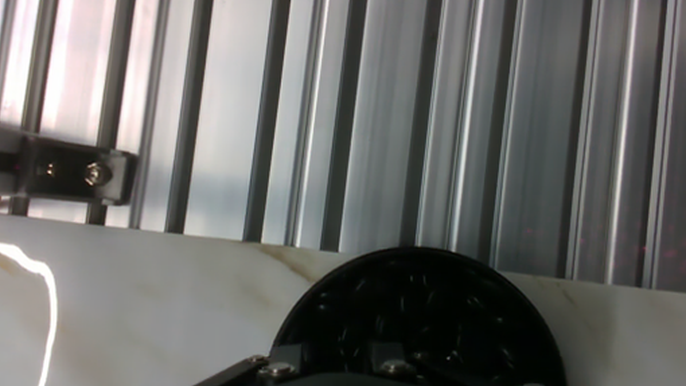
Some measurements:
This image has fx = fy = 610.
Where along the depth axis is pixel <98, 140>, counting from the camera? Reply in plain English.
31.2 cm.
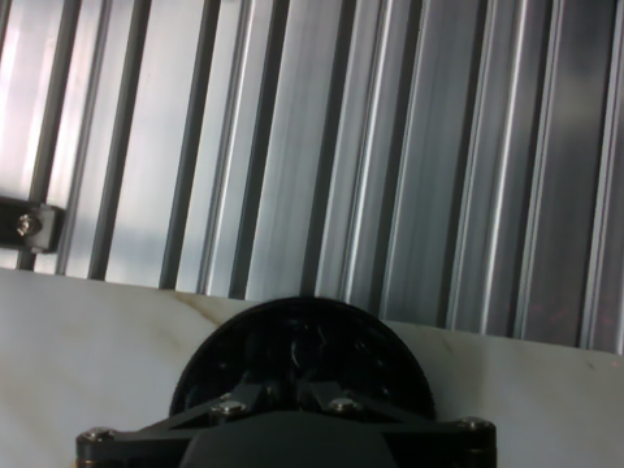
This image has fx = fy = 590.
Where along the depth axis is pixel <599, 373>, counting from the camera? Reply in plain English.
34.2 cm.
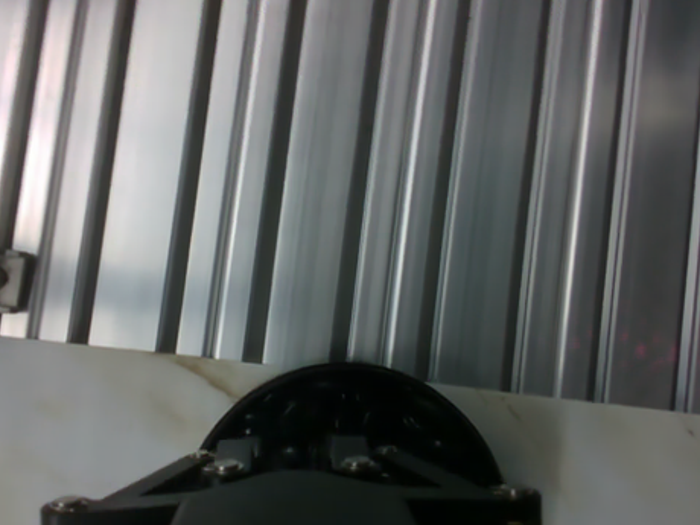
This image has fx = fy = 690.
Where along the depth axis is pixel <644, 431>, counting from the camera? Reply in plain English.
32.9 cm.
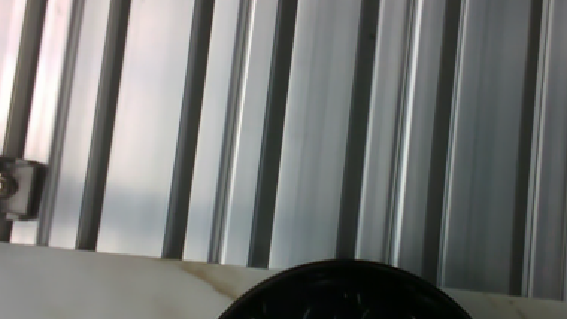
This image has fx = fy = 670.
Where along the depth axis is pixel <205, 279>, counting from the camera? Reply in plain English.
31.1 cm.
